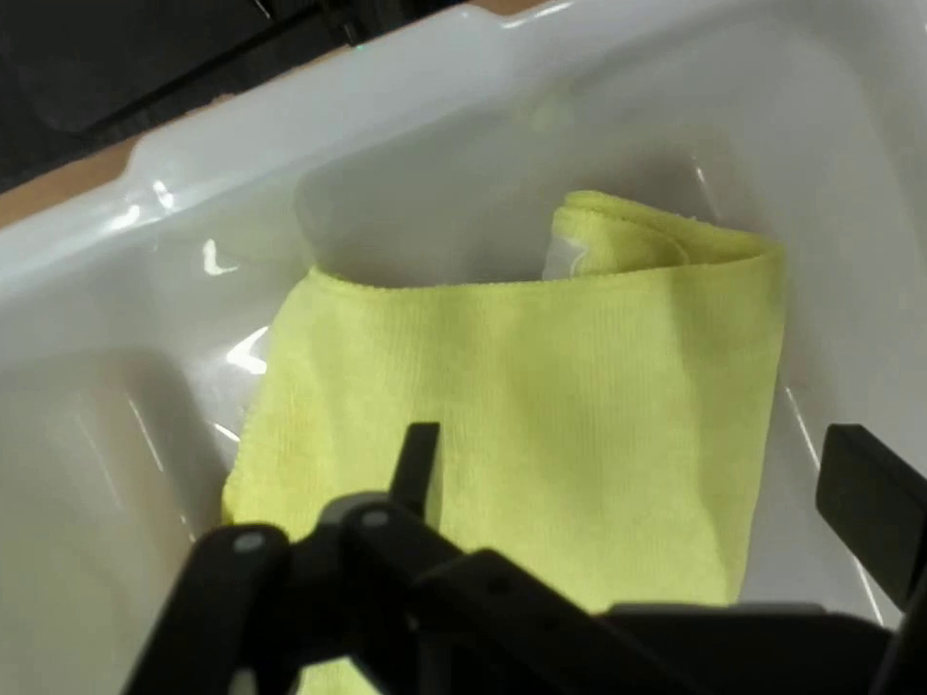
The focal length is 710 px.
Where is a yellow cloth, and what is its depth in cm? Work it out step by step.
Location: (589, 377)
Edges: (274, 323), (764, 443)
Apparent size = √((764 - 274)² + (443 - 323)²) = 504 px
Physical size ≈ 15.2 cm
Depth = focal length · physical size / apparent size = 710 · 15.2 / 504 = 21.4 cm
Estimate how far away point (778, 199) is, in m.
0.222
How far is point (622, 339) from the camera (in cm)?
20.9
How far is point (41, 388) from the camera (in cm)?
20.2
